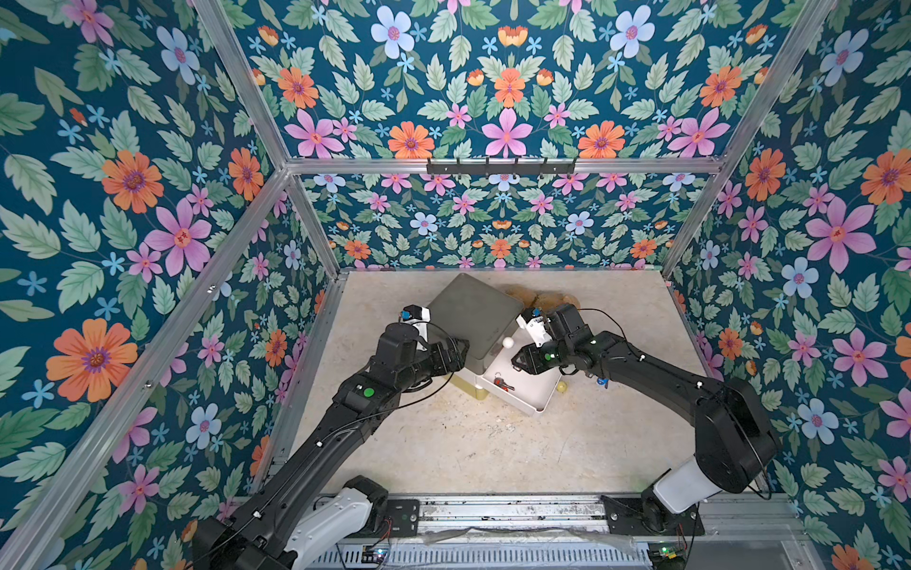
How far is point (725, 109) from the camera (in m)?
0.85
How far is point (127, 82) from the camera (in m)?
0.56
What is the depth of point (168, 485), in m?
0.63
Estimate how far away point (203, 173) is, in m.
0.71
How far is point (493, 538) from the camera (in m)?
0.74
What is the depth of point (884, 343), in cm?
59.5
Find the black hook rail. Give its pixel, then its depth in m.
(459, 167), 0.940 m
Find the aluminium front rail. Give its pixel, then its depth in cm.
(468, 530), 74.0 cm
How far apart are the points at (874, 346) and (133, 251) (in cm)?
126.6
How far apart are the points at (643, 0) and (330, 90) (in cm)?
69.9
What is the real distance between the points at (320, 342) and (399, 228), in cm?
43.8
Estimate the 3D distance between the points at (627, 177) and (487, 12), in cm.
55.5
